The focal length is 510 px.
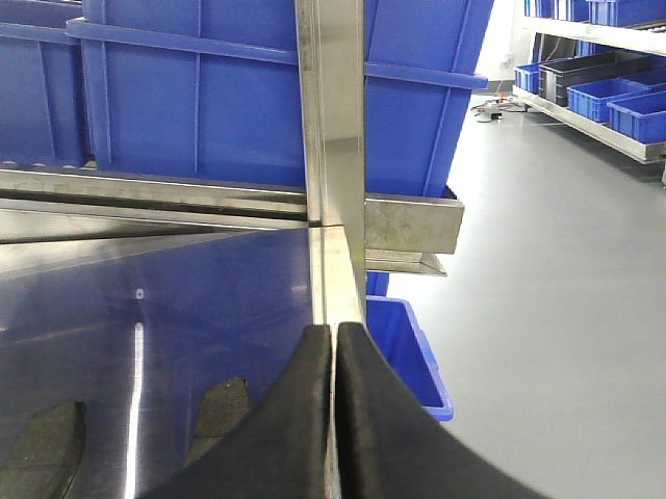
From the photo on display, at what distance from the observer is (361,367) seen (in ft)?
0.32

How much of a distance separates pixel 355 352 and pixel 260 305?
0.34m

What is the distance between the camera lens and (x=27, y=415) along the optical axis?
0.33 meters

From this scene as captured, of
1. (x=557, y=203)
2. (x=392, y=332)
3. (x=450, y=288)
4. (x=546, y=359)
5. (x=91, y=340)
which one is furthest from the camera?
(x=557, y=203)

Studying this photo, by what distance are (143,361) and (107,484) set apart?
0.10 meters

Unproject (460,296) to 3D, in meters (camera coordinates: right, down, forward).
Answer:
(0.474, 0.238, 1.937)

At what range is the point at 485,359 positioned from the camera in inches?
63.74

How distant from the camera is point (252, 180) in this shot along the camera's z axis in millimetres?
642

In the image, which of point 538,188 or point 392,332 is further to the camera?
point 538,188

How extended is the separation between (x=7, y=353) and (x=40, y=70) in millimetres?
370

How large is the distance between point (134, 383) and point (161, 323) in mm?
68

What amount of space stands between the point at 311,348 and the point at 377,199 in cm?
51.9

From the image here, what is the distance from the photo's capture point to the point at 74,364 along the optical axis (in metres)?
0.37

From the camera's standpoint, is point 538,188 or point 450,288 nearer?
point 450,288

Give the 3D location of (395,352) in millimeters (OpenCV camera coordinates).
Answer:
(142, 276, 1187)

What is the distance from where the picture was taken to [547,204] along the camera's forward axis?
2659 mm

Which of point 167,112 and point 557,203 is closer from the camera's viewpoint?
point 167,112

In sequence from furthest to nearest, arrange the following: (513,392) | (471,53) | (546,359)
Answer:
(546,359)
(513,392)
(471,53)

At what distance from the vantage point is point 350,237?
57.6 centimetres

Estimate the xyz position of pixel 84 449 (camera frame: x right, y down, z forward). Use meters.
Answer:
(-0.144, 0.125, 0.300)

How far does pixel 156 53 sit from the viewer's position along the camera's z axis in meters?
0.57

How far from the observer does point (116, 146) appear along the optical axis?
24.06 inches

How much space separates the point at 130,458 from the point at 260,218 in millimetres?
337
